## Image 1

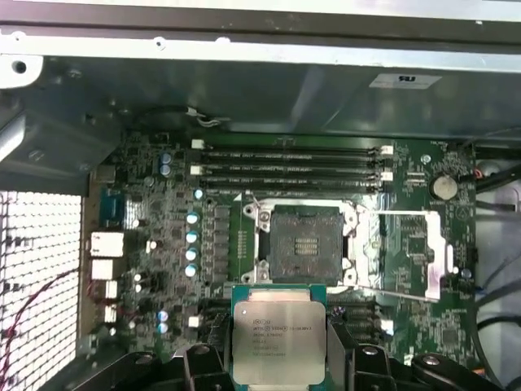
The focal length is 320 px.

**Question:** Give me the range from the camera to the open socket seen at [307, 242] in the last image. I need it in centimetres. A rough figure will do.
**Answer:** approximately 26 centimetres

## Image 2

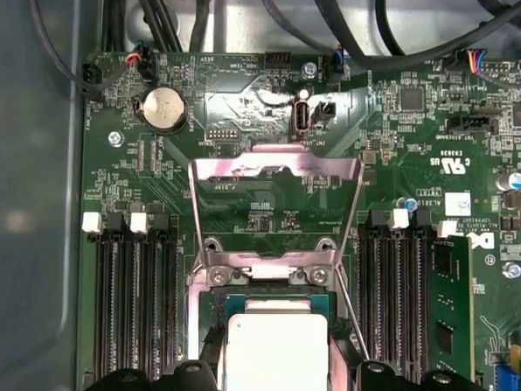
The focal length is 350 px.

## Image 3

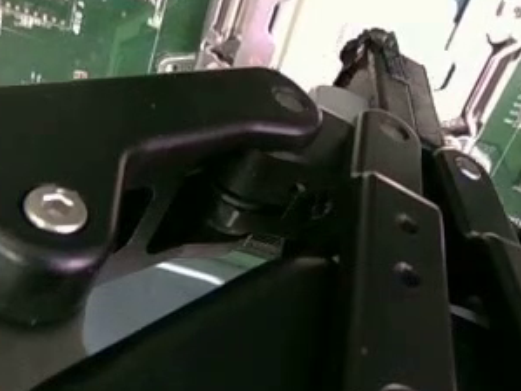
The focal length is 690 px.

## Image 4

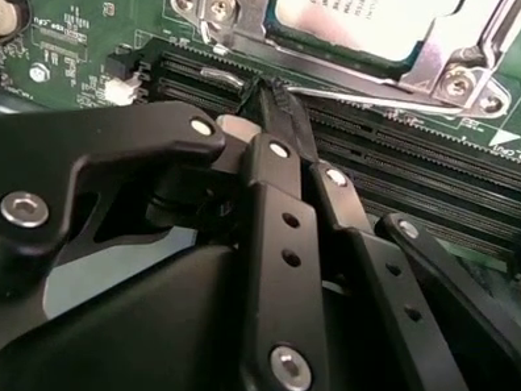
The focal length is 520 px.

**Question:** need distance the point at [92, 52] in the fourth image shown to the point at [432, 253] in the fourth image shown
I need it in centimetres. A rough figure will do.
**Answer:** approximately 13 centimetres

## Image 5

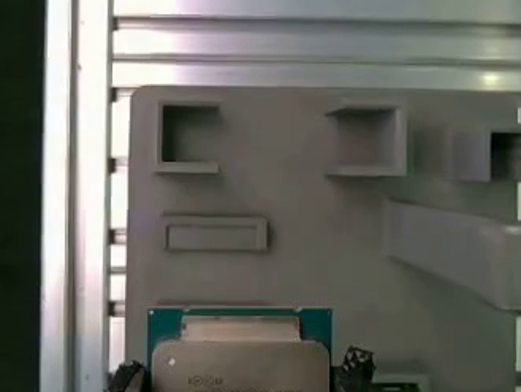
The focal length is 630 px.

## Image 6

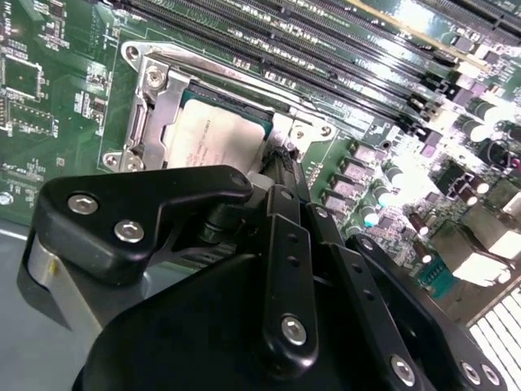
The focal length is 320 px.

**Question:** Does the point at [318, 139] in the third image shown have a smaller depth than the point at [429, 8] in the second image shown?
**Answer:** yes

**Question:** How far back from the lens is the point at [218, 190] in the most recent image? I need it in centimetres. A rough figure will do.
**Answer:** approximately 10 centimetres

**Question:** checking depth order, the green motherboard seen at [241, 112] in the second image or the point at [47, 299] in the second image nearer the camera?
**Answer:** the point at [47, 299] in the second image

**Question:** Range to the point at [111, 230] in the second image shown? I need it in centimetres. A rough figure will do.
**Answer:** approximately 15 centimetres

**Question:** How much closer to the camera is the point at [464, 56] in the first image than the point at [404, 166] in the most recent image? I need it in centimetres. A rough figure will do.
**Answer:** 5 centimetres

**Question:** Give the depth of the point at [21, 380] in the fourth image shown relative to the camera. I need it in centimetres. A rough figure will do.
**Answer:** approximately 6 centimetres

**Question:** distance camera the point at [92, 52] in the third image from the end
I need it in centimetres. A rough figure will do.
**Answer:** approximately 18 centimetres

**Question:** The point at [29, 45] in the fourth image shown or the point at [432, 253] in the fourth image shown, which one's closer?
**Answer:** the point at [432, 253] in the fourth image shown

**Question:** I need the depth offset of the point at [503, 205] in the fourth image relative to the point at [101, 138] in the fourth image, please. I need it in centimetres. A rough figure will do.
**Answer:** approximately 8 centimetres

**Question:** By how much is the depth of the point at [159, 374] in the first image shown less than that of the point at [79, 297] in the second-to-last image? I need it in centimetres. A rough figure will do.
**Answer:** 25 centimetres

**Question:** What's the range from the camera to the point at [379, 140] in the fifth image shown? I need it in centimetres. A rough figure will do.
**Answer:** approximately 34 centimetres

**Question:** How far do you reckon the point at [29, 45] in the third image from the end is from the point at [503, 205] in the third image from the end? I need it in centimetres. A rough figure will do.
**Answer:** approximately 17 centimetres

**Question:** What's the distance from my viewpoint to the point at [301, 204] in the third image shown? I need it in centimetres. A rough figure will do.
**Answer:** approximately 12 centimetres

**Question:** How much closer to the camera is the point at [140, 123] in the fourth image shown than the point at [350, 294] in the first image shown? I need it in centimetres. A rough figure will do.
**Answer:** 16 centimetres

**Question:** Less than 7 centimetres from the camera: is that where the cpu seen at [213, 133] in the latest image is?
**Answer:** no

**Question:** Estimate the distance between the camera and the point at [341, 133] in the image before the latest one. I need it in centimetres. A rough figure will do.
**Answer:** approximately 35 centimetres

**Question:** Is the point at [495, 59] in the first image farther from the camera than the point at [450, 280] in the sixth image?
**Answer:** no

